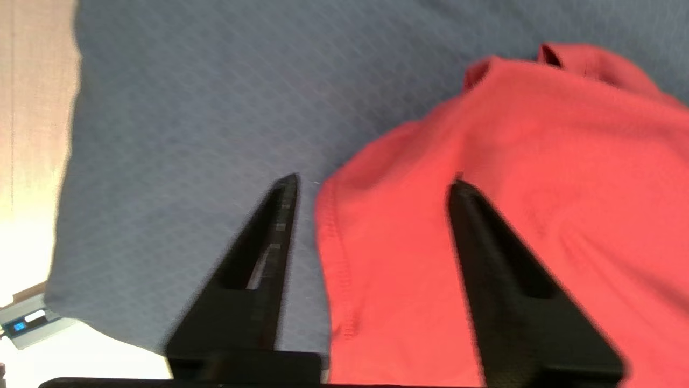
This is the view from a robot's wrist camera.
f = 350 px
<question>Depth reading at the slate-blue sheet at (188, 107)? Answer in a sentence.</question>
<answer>Measured from the camera, the slate-blue sheet at (188, 107) is 17.6 centimetres away.</answer>
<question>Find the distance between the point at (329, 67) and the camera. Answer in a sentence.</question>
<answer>The estimated depth of the point at (329, 67) from the camera is 17.4 centimetres.</answer>
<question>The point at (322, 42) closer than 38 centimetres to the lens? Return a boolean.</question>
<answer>True</answer>
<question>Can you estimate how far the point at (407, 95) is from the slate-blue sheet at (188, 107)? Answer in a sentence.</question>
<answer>Measured point to point, the slate-blue sheet at (188, 107) and the point at (407, 95) are 11.1 centimetres apart.</answer>
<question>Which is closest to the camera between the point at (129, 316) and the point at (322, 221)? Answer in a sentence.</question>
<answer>When the point at (129, 316) and the point at (322, 221) are compared by distance to the camera, the closer is the point at (322, 221).</answer>
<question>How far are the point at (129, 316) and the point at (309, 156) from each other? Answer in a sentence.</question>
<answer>From the point at (129, 316) to the point at (309, 156) it is 15.4 centimetres.</answer>
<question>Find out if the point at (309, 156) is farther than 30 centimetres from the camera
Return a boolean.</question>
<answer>False</answer>
